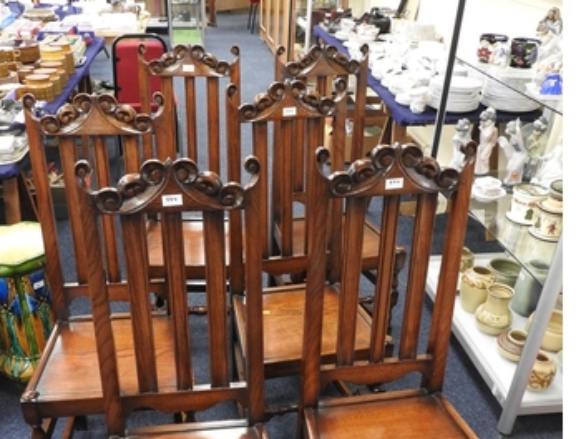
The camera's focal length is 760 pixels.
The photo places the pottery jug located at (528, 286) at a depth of 231 cm.
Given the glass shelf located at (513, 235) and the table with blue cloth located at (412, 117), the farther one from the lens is the table with blue cloth.
